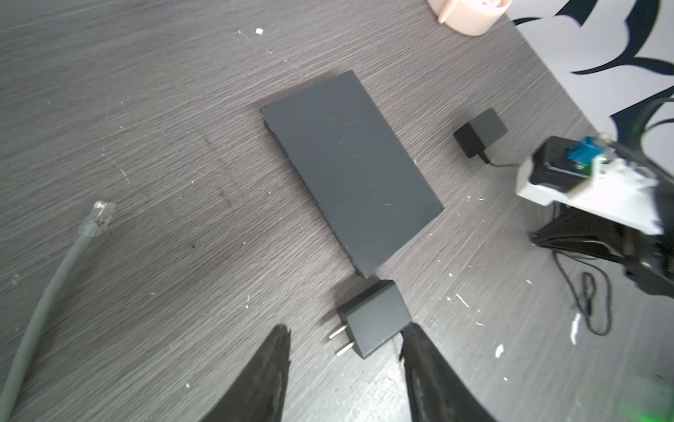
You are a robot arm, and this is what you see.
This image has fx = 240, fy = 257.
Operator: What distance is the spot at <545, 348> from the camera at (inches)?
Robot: The camera is 9.8 inches from the spot at <545, 348>.
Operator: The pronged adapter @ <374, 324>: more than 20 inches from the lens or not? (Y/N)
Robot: N
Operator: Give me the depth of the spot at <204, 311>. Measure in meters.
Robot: Maybe 0.182 meters.
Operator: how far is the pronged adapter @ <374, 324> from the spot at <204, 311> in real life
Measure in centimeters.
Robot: Estimated: 12.7 centimeters.
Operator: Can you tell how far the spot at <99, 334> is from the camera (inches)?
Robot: Estimated at 6.5 inches.
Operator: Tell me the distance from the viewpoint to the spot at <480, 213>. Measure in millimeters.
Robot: 268 millimeters from the camera.
